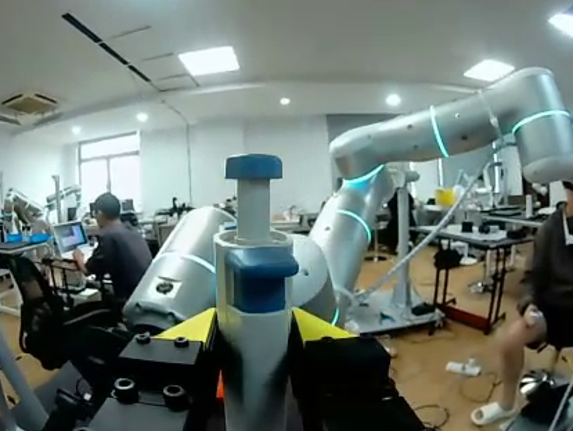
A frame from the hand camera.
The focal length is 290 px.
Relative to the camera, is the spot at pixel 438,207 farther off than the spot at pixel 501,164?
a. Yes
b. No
a
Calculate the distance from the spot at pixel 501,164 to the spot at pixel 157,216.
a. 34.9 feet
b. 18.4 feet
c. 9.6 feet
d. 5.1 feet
b
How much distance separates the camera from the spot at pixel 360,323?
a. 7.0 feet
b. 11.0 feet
a
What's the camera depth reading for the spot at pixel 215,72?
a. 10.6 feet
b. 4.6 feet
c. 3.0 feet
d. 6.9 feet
a
